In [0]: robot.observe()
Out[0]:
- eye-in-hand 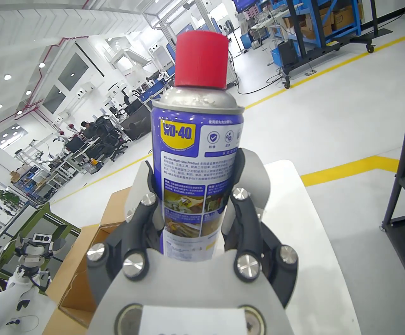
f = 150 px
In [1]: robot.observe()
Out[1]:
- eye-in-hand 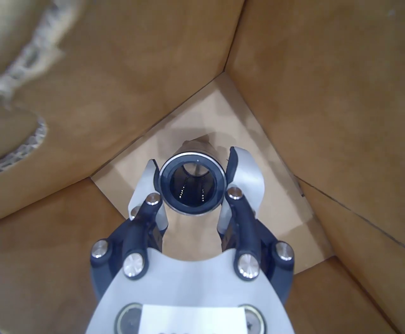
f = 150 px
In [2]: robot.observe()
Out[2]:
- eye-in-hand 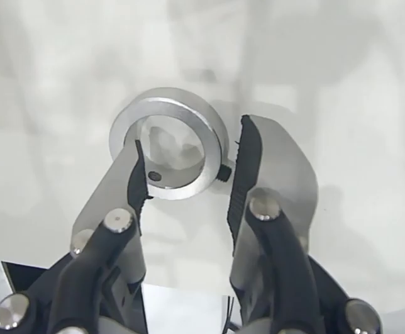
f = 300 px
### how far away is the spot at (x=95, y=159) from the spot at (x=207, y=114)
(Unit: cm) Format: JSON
{"result_cm": 6.7}

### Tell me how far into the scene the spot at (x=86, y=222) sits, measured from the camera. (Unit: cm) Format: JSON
{"result_cm": 9.3}

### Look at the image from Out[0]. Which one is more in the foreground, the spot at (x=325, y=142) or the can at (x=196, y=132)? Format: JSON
{"result": "can at (x=196, y=132)"}

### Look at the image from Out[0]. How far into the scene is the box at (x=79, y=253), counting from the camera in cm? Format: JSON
{"result_cm": 45.5}

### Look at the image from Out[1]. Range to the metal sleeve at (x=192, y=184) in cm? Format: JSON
{"result_cm": 13.8}

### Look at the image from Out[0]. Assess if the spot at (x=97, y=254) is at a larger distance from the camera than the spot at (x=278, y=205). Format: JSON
{"result": false}

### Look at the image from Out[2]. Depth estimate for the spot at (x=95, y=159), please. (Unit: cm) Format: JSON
{"result_cm": 15.4}

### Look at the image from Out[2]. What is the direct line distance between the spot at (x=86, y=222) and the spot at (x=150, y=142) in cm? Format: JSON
{"result_cm": 5.9}

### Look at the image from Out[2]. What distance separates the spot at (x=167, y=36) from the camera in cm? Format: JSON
{"result_cm": 11.5}

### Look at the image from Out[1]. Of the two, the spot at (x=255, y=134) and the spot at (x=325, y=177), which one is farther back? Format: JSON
{"result": "spot at (x=255, y=134)"}

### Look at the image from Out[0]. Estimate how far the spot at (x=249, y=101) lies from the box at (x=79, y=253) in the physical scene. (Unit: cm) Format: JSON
{"result_cm": 251.5}

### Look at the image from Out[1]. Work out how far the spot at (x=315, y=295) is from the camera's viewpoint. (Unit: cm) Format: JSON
{"result_cm": 17.5}

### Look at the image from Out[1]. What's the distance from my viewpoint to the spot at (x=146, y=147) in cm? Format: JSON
{"result_cm": 18.4}

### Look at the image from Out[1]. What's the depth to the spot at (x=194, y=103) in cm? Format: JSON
{"result_cm": 16.6}

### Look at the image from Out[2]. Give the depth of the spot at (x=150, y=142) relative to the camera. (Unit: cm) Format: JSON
{"result_cm": 14.3}

